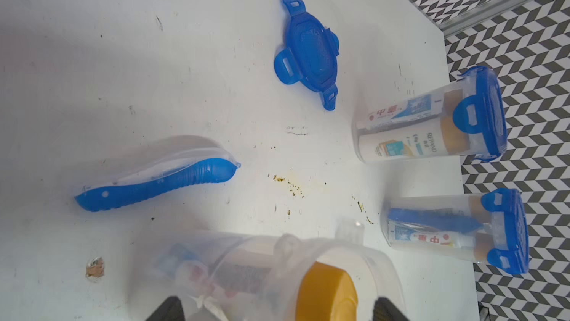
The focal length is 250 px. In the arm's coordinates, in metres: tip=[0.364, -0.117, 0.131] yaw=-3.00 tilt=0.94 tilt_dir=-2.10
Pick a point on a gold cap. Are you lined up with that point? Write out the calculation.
Gold cap: pixel (325, 313)
Spot straight below the gripper: (162, 263)
Gap right in the picture: about 0.021 m
Gap up in the picture: about -0.005 m
Picture right, in the arm's axes = (cos(yaw), sin(yaw)) = (cos(-3.00), sin(-3.00)) = (-0.990, -0.141)
Picture up, in the arm's axes = (-sin(yaw), cos(yaw)) = (0.141, -0.990)
Move = gap right * picture right + gap up * picture up = 0.021 * (-0.990, -0.141) + (-0.005) * (0.141, -0.990) = (-0.021, 0.002) m
Goal = tip + move = (0.364, -0.117) + (-0.021, 0.002) = (0.343, -0.115) m
Distance to move = sqrt((-0.021)^2 + 0.002^2) = 0.021 m
Lined up (within 0.02 m)? 0.021 >= 0.02, so no
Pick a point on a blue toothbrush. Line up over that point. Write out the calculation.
Blue toothbrush: pixel (155, 181)
Spot straight below the gripper: (162, 263)
Gap right in the picture: about -0.012 m
Gap up in the picture: about 0.052 m
Picture right, in the arm's axes = (cos(yaw), sin(yaw)) = (cos(-3.00), sin(-3.00)) = (-0.990, -0.141)
Picture up, in the arm's axes = (-sin(yaw), cos(yaw)) = (0.141, -0.990)
Move = gap right * picture right + gap up * picture up = -0.012 * (-0.990, -0.141) + 0.052 * (0.141, -0.990) = (0.019, -0.050) m
Goal = tip + move = (0.364, -0.117) + (0.019, -0.050) = (0.383, -0.167) m
Distance to move = sqrt(0.019^2 + (-0.050)^2) = 0.053 m
Lined up to begin with (within 0.02 m)? 0.053 >= 0.02, so no
